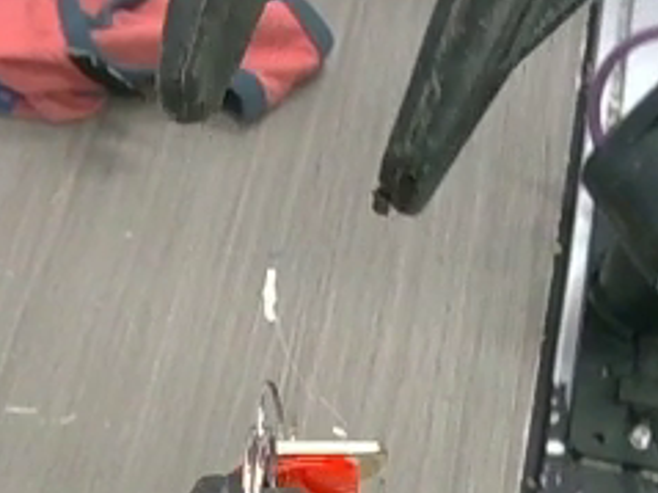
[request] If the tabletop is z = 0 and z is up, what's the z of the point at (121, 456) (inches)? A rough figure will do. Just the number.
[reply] 0
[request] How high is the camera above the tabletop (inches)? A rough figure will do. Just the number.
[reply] 21
